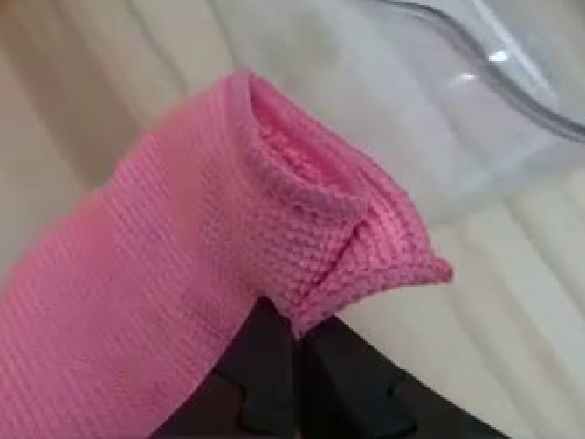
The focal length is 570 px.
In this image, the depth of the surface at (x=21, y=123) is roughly 18.3 centimetres.
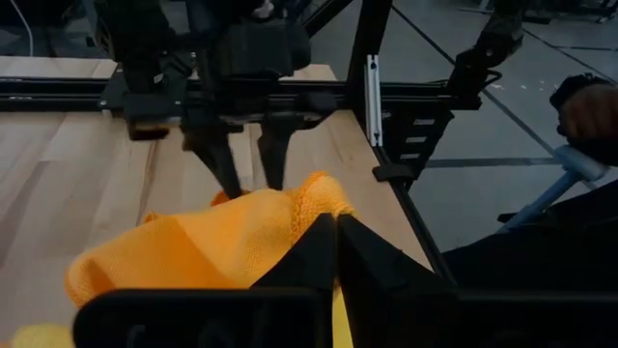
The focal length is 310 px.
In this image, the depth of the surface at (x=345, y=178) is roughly 45.7 centimetres.
